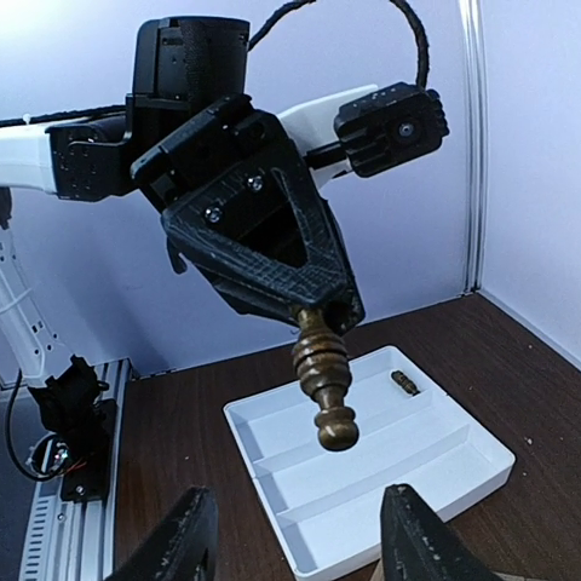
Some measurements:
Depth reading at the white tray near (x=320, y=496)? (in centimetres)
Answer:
40.0
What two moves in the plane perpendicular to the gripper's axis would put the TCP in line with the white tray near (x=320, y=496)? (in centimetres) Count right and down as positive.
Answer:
+2.7, +27.8
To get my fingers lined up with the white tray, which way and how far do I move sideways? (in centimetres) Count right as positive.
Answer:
+2.7
